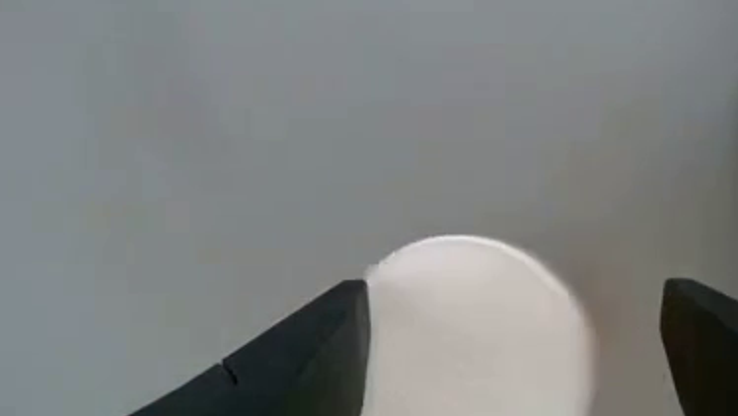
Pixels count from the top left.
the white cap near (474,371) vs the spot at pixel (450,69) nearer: white cap near (474,371)
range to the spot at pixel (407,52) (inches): 7.5
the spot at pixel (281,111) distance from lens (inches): 8.1
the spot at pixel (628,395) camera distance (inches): 6.0
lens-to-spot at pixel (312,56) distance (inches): 8.1
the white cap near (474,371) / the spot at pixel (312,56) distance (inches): 5.0
